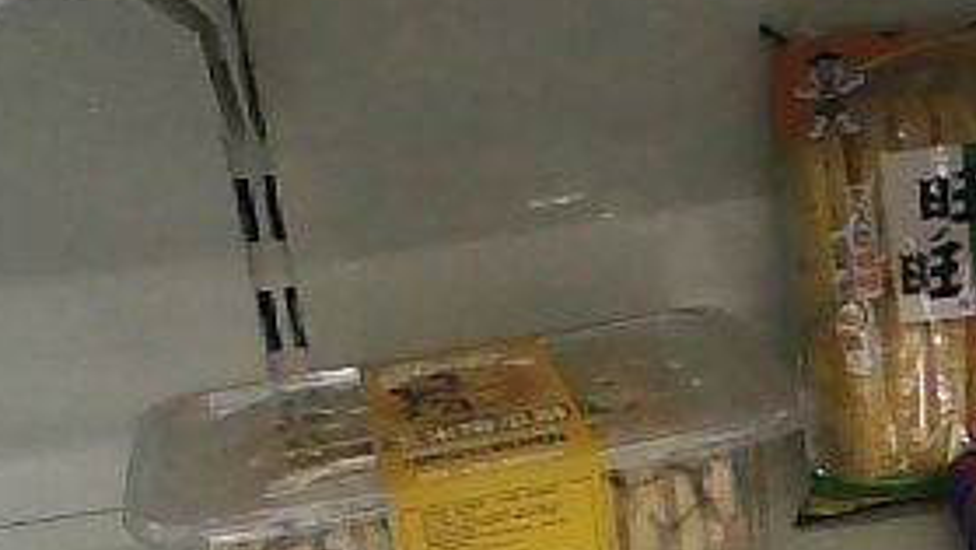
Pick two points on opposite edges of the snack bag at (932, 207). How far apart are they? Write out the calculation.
Real size ≈ 17.5 cm
Endpoints: (918, 30), (953, 456)
Size in the image = √((953 − 918)² + (456 − 30)²) = 427 px
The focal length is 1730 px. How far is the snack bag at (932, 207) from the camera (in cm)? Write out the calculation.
Distance = focal length × real size ÷ size in the image = 1730 × 17.5 ÷ 427 = 70.9 cm
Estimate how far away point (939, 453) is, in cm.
71.7
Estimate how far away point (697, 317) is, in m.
0.722
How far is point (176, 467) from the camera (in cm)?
62.0
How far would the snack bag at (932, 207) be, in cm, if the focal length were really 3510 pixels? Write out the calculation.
Distance = focal length × real size ÷ size in the image = 3510 × 17.5 ÷ 427 = 143.9 cm
